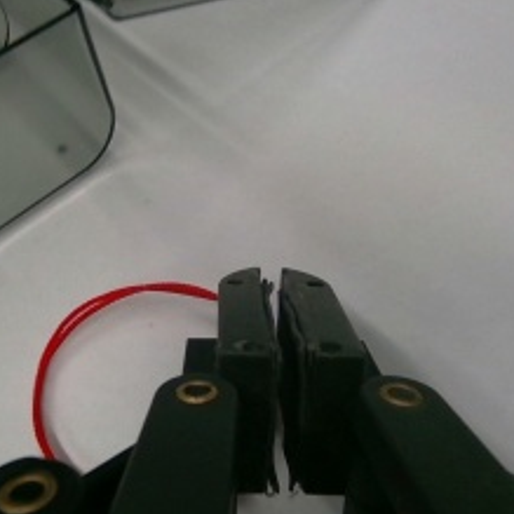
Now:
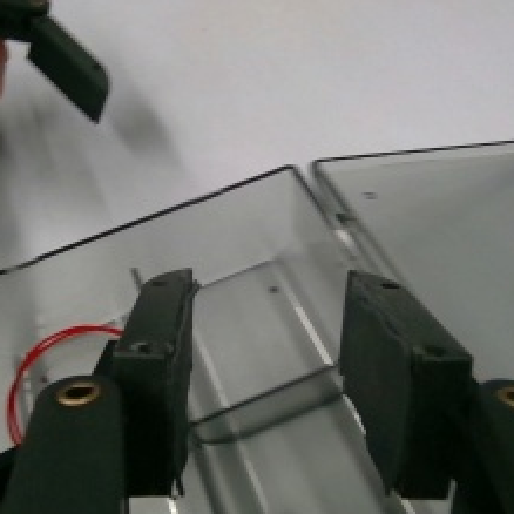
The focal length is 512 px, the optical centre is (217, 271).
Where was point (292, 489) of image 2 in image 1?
out of view
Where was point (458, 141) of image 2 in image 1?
out of view
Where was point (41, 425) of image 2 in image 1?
on the gripper
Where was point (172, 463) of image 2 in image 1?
on the gripper
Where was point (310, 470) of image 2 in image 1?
out of view
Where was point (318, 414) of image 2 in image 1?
out of view
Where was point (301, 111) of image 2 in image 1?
out of view
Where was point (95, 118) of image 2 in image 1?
out of view
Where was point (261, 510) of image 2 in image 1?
out of view
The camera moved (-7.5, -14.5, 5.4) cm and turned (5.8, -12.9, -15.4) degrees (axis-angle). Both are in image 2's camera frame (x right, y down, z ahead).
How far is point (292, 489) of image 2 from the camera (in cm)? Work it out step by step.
Match in image 1: out of view, so can't triangulate
Depth ≈ 15.1 cm
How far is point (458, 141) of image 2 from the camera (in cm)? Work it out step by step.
Match in image 1: out of view, so can't triangulate
Depth ≈ 22.5 cm
